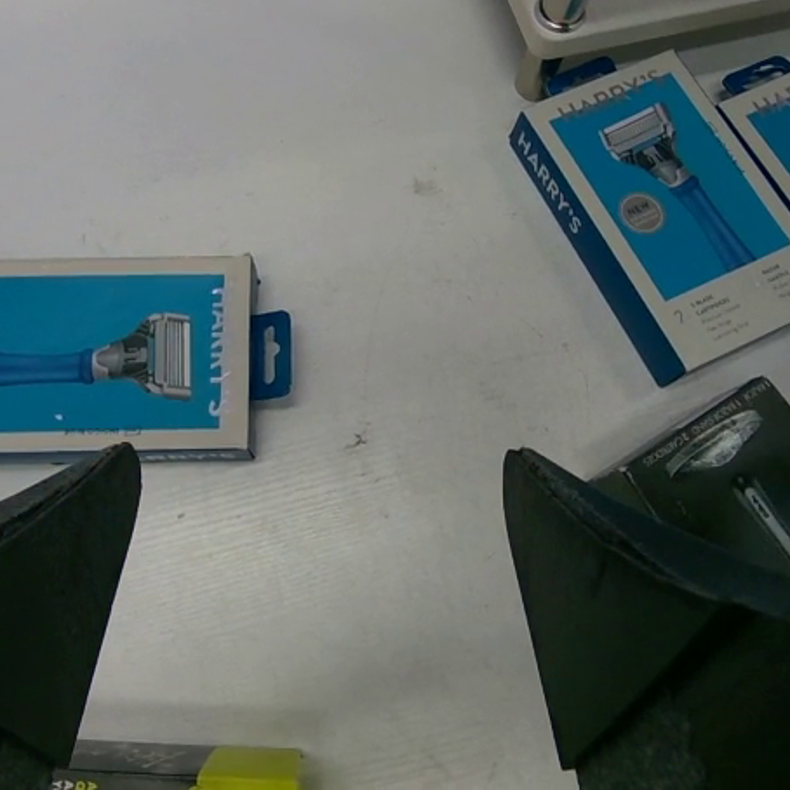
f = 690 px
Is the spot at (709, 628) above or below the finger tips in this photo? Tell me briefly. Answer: In the photo, the spot at (709, 628) is below the finger tips.
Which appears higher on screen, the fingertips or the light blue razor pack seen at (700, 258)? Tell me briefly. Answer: In the photo, the light blue razor pack seen at (700, 258) appears higher than the fingertips.
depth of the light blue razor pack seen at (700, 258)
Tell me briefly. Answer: Approximately 39.3 centimetres.
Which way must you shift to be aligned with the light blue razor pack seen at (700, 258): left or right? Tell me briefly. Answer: I'm going with right.
